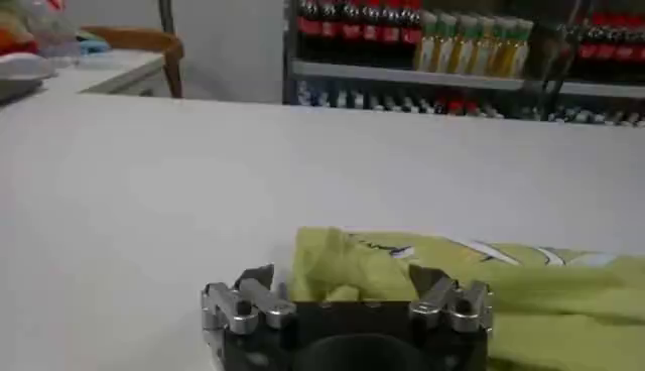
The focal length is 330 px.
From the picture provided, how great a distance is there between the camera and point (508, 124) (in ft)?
1.90

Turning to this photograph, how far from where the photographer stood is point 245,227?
0.28 m

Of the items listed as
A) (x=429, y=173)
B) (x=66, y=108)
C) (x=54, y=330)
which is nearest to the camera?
(x=54, y=330)

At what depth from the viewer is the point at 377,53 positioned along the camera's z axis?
1.24 meters

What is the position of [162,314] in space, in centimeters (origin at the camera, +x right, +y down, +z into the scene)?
(-10.0, 7.7, 20.5)

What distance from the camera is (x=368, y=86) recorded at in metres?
1.45

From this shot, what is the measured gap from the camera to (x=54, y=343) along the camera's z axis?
0.18m

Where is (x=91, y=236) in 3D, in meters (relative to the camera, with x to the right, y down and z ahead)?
(-0.183, 0.037, 0.259)

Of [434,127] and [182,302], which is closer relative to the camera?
[182,302]

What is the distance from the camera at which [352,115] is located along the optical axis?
0.55m

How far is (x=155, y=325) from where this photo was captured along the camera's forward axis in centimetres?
19.8

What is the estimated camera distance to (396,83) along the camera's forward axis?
146.6cm

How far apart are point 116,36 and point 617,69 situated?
2069 mm

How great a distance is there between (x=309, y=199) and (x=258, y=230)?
6.8cm

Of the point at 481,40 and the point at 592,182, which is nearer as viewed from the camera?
the point at 592,182

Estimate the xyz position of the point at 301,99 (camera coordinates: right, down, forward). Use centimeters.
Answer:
(-8.8, -36.7, 135.0)

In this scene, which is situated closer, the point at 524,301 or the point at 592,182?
the point at 524,301

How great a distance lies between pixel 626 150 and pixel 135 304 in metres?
0.68

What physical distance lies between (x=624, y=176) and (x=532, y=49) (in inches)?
40.30

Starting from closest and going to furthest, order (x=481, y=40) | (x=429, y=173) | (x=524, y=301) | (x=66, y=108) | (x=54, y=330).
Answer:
(x=54, y=330) < (x=524, y=301) < (x=429, y=173) < (x=66, y=108) < (x=481, y=40)

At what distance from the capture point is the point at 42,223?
0.877ft

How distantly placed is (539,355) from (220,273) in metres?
0.21

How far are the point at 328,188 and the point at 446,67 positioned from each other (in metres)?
1.11
